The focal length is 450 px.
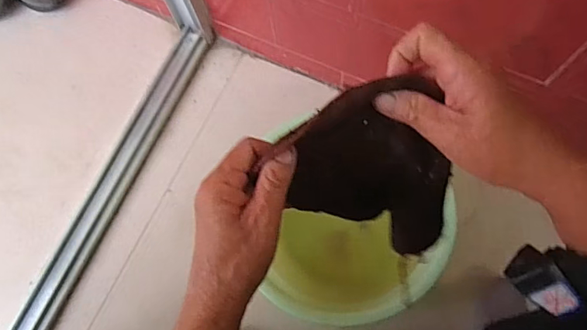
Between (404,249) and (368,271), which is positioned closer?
(404,249)

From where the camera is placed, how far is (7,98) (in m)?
1.040

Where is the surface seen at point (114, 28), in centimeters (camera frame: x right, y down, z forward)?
(-41.7, -31.8, 105.5)

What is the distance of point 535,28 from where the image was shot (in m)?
0.575

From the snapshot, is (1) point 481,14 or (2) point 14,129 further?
(2) point 14,129

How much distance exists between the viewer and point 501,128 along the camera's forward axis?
0.929 feet

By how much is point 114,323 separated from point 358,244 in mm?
497

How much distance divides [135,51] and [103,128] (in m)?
0.199

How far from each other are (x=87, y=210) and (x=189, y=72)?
0.351 m

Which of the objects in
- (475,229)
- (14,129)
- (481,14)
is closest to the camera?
(481,14)

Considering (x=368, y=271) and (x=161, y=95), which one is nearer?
(x=368, y=271)

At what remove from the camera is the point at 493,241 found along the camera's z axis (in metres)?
0.802

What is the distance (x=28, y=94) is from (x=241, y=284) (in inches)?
37.81

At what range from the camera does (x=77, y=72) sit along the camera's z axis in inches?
41.53

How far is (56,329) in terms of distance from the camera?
2.801 feet

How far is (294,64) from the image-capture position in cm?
96.8

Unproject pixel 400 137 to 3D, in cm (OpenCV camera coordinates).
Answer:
(8.2, -2.1, 34.7)

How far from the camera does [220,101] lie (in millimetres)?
983

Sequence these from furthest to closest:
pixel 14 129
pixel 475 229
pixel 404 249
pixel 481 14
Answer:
pixel 14 129
pixel 475 229
pixel 481 14
pixel 404 249

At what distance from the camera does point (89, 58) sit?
105.5 centimetres

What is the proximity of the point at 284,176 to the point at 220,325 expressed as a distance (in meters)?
0.110

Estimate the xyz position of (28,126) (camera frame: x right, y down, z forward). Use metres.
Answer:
(-0.584, -0.086, 1.001)
